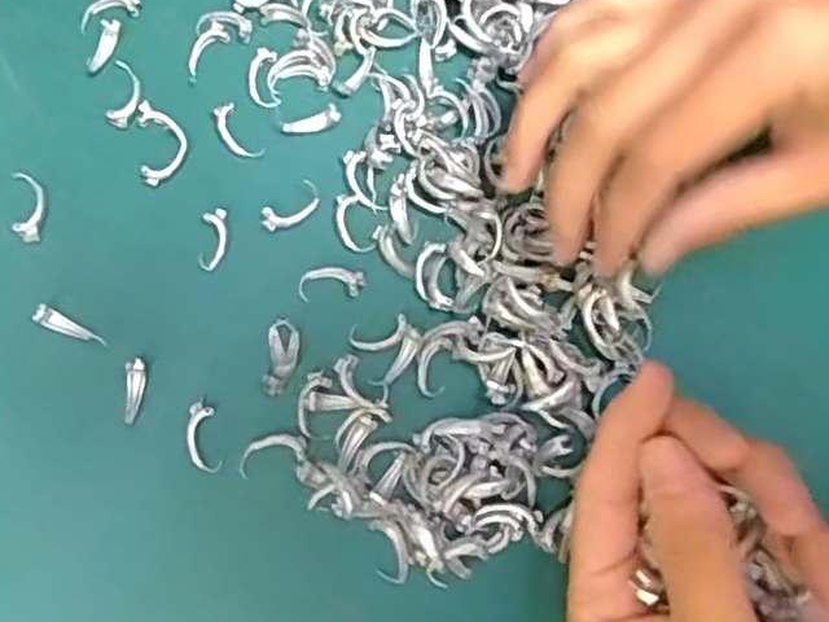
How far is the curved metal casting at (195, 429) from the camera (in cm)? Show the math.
Edge pixels: (199, 401), (203, 472)
Physical size ≈ 2.3 cm
Size in pixels = √((203 - 199)² + (472 - 401)²) = 71 px
Focal length ≈ 850 px
Distance = focal length × physical size / size in pixels = 850 × 2.3 / 71 = 27.5 cm
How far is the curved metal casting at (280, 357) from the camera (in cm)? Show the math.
Edge pixels: (284, 318), (279, 395)
Physical size ≈ 2.5 cm
Size in pixels = √((284 - 279)² + (395 - 318)²) = 77 px
Distance = focal length × physical size / size in pixels = 850 × 2.5 / 77 = 27.6 cm
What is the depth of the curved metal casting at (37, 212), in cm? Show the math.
Edge pixels: (29, 174), (27, 244)
Physical size ≈ 2.4 cm
Size in pixels = √((29 - 27)² + (244 - 174)²) = 70 px
Distance = focal length × physical size / size in pixels = 850 × 2.4 / 70 = 29.1 cm
